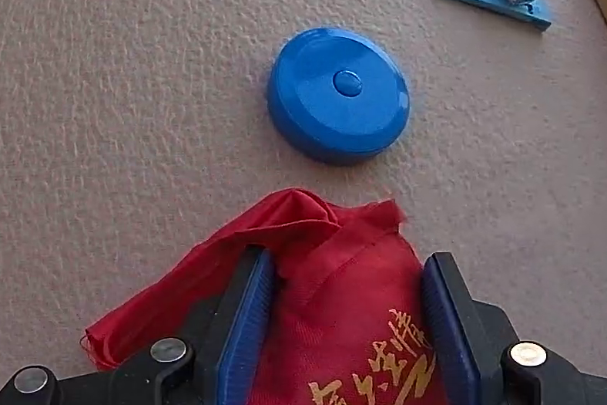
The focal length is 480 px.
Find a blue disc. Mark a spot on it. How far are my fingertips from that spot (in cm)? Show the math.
Where the fingertips would meet: pixel (348, 260), depth: about 13.1 cm
Blue disc: pixel (339, 99), depth: about 15.6 cm
Forward = object depth - fingertip depth = 15.6 - 13.1 = 2.5 cm
Right of the fingertips: about -0.3 cm
Down from the fingertips: about -4.7 cm
Straight-line distance = sqrt(forward^2 + right^2 + down^2) = sqrt(2.5^2 + (-0.3)^2 + (-4.7)^2) = 5.3 cm
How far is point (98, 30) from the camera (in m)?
0.146
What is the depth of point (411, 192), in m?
0.168
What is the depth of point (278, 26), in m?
0.177
